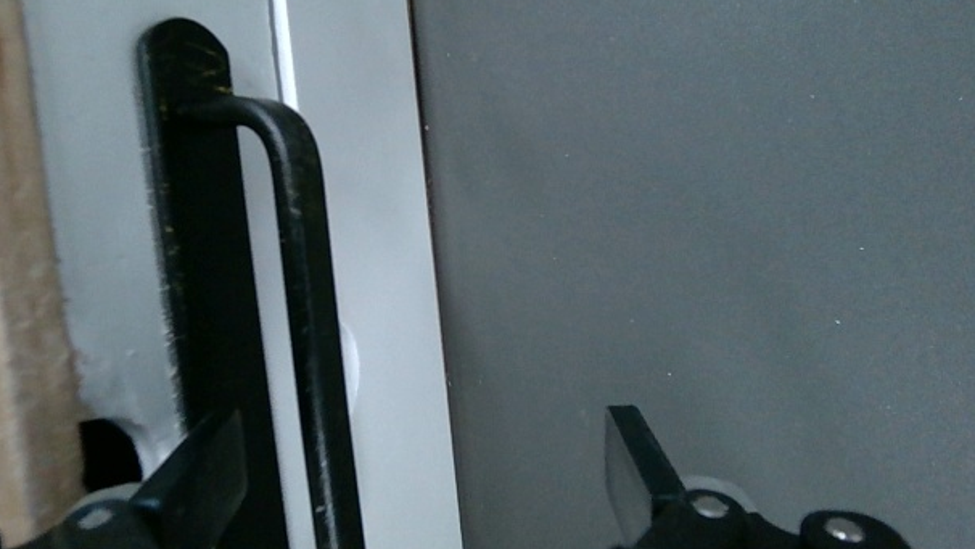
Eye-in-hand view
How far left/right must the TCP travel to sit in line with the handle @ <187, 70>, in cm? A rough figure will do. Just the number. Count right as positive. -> -6
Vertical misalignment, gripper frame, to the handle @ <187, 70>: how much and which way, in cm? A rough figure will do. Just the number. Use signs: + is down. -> -10
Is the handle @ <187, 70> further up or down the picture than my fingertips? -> up
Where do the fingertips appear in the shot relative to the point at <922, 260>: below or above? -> below
